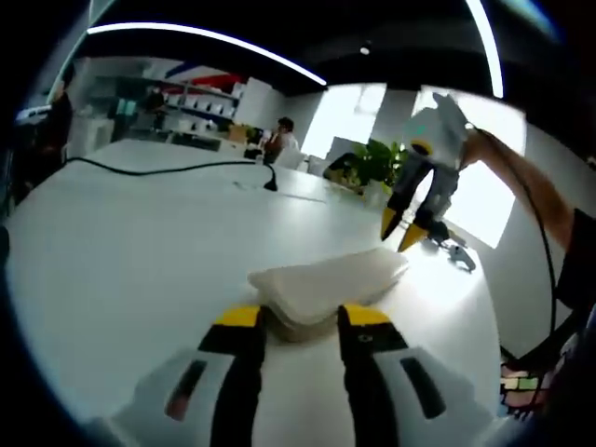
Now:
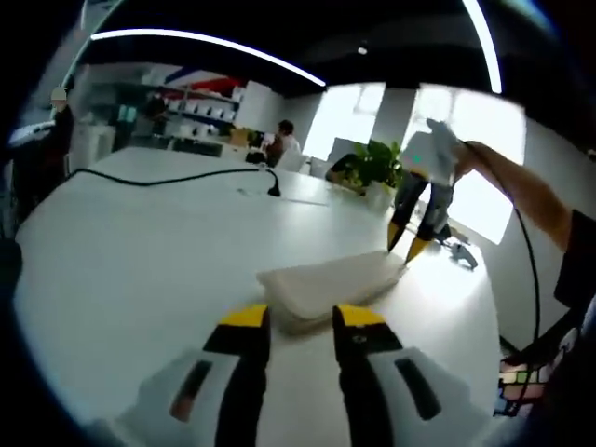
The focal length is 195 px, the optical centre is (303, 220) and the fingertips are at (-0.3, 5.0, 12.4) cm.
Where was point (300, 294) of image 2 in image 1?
[295, 296]
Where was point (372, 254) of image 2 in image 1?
[371, 252]
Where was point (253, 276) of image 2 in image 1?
[246, 277]
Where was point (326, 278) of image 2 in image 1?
[323, 278]
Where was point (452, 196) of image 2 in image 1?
[456, 182]
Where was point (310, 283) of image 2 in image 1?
[306, 283]
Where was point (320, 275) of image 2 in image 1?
[317, 273]
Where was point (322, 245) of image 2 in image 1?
[319, 243]
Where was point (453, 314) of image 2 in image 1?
[449, 316]
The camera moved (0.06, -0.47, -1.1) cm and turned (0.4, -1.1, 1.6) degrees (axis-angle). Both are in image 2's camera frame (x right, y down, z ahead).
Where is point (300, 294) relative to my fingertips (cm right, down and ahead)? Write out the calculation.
Same point in image 1: (295, 296)
Lens distortion: small
Without the rotation = (295, 296) rotated by (-0.4, 1.1, -1.6) degrees = (301, 298)
Shift in y = 298 - 294 = 4 px, too small to triangulate
Depth ≈ 12.9 cm
Right of the camera ≈ -0.2 cm
Down from the camera ≈ 5.2 cm
Offset = (right, down, depth) - fingertips = (-0.2, 5.2, 12.9) - (-0.3, 5.0, 12.4) = (0.1, 0.2, 0.5) cm
Between the fingers? yes
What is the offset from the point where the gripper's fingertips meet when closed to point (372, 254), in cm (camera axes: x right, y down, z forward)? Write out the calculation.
Same point in image 1: (371, 252)
Lens distortion: small
Without the rotation = (371, 252) rotated by (-0.4, 1.1, -1.6) degrees = (376, 252)
Shift in x = 376 - 372 = 4 px, too small to triangulate
Depth ≈ 25.2 cm
Right of the camera ≈ 9.5 cm
Down from the camera ≈ 4.6 cm
Offset = (right, down, depth) - fingertips = (9.5, 4.6, 25.2) - (-0.3, 5.0, 12.4) = (9.8, -0.4, 12.8) cm
Between the fingers? no
